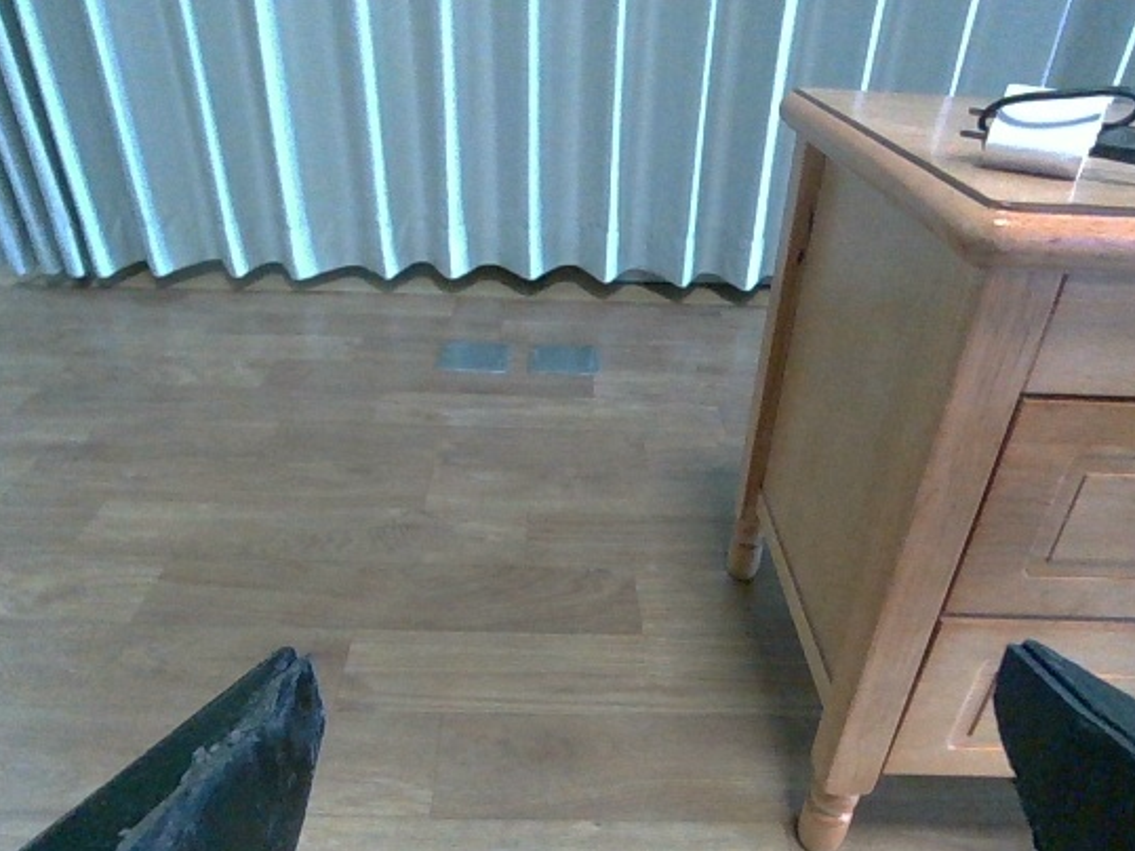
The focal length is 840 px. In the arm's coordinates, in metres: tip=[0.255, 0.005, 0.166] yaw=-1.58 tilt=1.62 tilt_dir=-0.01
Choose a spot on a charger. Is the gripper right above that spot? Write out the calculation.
Charger: pixel (1051, 133)
Spot straight below the gripper: below the picture
Error right in the picture ≈ 0.235 m
Error up in the picture ≈ 0.381 m
Picture right, in the arm's axes = (cos(yaw), sin(yaw)) = (cos(-1.58), sin(-1.58)) = (-0.009, -1.000)
Picture up, in the arm's axes = (-sin(yaw), cos(yaw)) = (1.000, -0.009)
Move = error right × picture right + error up × picture up = 0.235 × (-0.009, -1.000) + 0.381 × (1.000, -0.009) = (0.379, -0.238) m
New position = tip + move = (0.255, 0.005) + (0.379, -0.238) = (0.634, -0.233) m
Distance to move = √(0.379² + (-0.238)²) = 0.448 m
Lined up (within 0.02 m)? 0.448 ≥ 0.02, so no
